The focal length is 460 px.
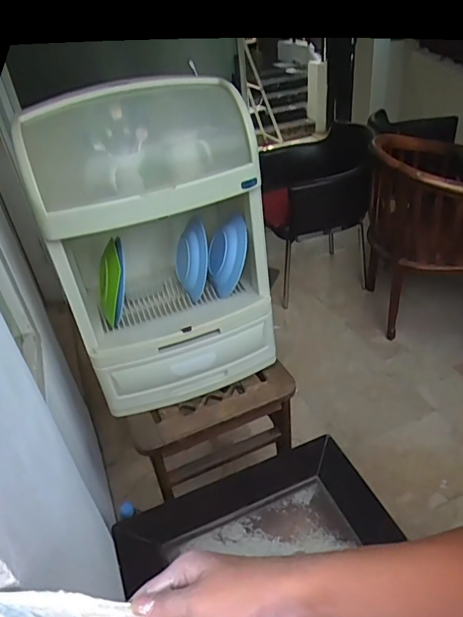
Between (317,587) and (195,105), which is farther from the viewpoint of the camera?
(195,105)

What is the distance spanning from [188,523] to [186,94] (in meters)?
0.961

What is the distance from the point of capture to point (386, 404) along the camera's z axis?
1738mm

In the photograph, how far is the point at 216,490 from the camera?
113.6 cm

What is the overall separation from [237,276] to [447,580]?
35.81 inches

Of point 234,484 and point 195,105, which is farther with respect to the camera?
point 234,484

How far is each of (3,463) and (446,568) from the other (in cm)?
39.6

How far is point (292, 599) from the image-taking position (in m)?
0.327

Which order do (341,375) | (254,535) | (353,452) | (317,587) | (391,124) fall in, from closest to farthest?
1. (317,587)
2. (254,535)
3. (353,452)
4. (341,375)
5. (391,124)

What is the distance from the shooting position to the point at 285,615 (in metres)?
0.333

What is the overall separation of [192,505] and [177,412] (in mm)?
229

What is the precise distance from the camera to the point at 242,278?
47.57 inches

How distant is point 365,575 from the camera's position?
339 millimetres

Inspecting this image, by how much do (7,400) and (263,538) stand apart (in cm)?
78.0

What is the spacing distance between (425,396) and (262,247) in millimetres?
995

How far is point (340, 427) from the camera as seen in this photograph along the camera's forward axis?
1.698m

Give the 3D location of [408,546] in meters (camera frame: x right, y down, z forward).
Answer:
(0.135, 0.182, 0.354)

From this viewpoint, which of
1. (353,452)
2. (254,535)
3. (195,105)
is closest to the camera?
(195,105)

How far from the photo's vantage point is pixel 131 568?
3.154 ft

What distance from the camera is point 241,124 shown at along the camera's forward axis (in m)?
0.952

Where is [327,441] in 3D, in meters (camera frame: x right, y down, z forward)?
(0.246, 0.341, 1.184)

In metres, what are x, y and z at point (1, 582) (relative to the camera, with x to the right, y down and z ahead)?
(-0.186, 0.222, 0.373)

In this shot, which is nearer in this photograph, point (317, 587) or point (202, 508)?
point (317, 587)
